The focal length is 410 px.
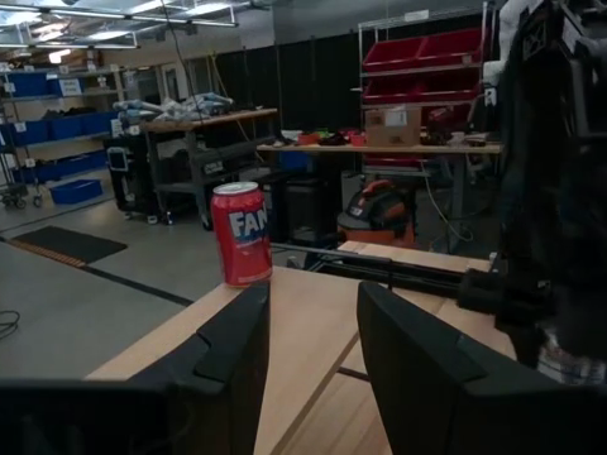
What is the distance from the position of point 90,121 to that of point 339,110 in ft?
10.601

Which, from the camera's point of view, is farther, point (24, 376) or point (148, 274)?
point (148, 274)

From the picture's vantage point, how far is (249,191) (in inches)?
18.76

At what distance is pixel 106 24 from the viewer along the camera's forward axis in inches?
205.83

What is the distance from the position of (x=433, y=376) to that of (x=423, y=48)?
444.0cm

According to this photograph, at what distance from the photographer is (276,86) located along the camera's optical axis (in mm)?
4874

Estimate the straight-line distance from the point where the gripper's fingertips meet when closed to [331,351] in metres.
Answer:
0.282

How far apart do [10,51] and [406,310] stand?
21.492ft

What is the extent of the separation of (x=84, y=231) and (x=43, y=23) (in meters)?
3.043

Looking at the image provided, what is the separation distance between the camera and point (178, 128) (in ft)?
11.308

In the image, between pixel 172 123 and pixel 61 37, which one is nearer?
pixel 172 123

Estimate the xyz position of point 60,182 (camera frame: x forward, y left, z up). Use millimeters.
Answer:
(5045, 3121, 576)

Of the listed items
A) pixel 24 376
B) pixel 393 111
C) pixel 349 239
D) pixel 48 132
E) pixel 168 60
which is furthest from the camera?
pixel 168 60

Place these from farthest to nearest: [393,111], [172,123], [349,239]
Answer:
[172,123] → [393,111] → [349,239]

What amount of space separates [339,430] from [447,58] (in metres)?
3.948

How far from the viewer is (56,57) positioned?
520.6cm

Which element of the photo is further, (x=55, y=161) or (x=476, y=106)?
(x=55, y=161)

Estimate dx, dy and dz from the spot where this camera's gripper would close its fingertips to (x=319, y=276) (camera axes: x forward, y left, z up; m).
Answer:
(0.416, -0.016, -0.042)

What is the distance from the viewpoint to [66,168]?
511.7 centimetres

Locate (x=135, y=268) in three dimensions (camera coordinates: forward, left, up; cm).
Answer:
(305.3, 128.4, -31.4)

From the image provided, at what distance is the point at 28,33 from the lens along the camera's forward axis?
4956 mm

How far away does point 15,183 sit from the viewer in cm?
491.1

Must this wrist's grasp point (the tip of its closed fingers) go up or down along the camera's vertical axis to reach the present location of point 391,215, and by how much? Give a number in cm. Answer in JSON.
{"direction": "up", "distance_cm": 9.2}

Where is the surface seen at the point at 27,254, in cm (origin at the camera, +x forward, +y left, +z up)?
(346.4, 245.1, -24.0)

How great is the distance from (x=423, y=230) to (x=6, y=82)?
501.1cm

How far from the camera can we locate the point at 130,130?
3.787m

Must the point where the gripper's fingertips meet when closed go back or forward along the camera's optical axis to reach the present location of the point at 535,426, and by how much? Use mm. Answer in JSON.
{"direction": "back", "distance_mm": 64}
